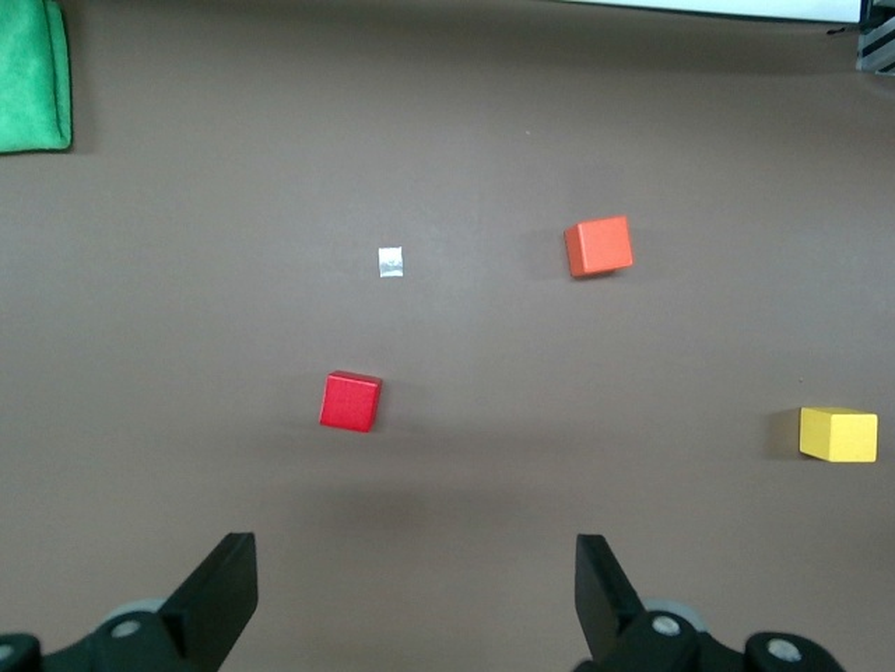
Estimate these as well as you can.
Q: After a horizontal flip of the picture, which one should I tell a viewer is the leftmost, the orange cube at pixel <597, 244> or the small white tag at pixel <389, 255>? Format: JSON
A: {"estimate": "the orange cube"}
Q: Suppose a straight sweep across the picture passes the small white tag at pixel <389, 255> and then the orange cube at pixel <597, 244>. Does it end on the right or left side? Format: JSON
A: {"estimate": "right"}
